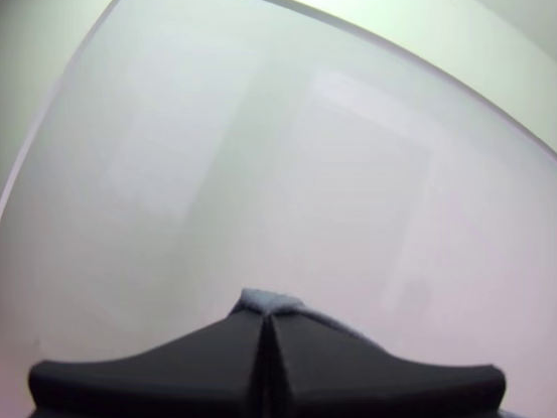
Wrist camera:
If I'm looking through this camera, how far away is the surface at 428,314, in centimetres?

approx. 75.0 centimetres

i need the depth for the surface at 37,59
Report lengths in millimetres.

approx. 746 millimetres

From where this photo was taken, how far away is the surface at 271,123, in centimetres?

approx. 77.5 centimetres

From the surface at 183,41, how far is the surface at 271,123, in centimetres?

approx. 31.9 centimetres

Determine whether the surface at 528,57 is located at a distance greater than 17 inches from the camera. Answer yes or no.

yes

